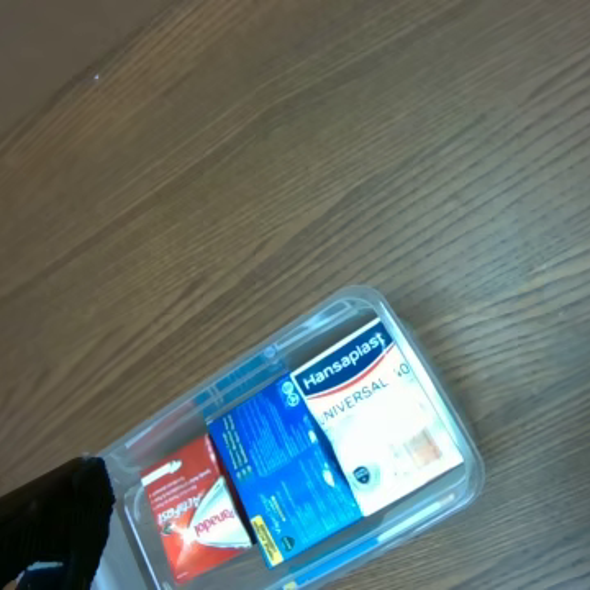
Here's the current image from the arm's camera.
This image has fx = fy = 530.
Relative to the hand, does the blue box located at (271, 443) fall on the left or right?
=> left
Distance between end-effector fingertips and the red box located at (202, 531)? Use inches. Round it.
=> 14 inches
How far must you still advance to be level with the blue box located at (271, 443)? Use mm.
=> 225 millimetres
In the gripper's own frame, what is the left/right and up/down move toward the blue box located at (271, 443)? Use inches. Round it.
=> left: 2 inches, down: 7 inches
